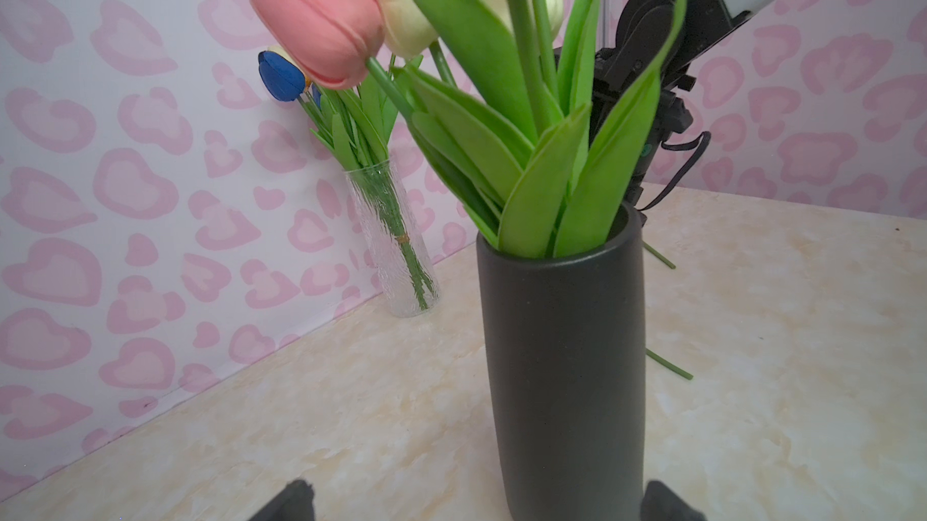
Operator: If the black vase at pixel (562, 308) were shoved sideways into the yellow tulip at pixel (409, 32), which side of the black vase at pixel (562, 308) would take the hit, right or left, as the camera sees it?
Robot: Left.
Operator: If the image were rotated 90 degrees counterclockwise, would the black vase at pixel (562, 308) be below or above the yellow tulip at pixel (409, 32)?
Robot: Above.
